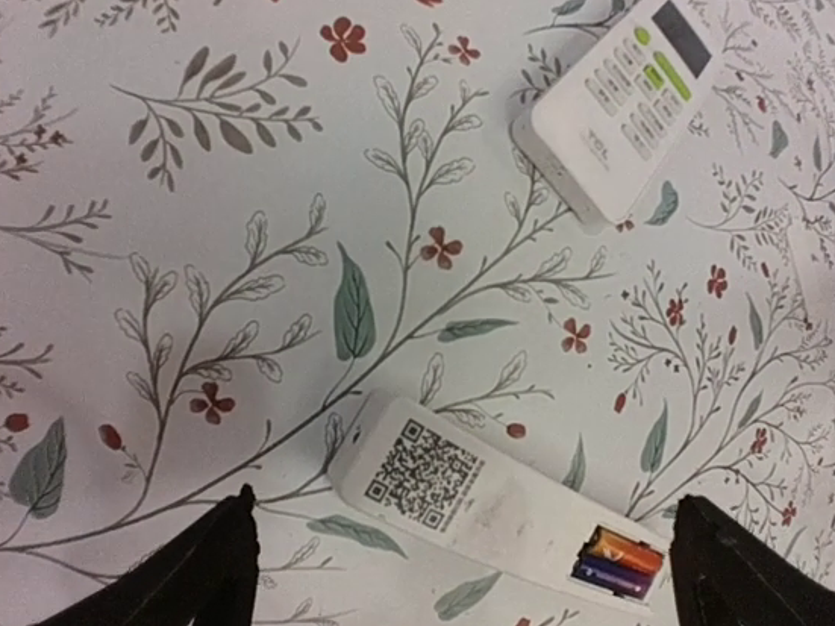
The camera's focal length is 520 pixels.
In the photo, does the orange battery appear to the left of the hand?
no

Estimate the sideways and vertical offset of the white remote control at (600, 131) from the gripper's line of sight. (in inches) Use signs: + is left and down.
(-2, -2)

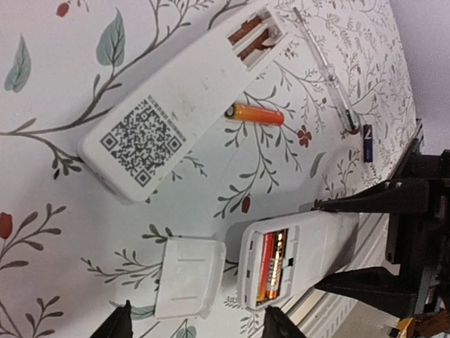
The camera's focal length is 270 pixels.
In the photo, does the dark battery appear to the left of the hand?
no

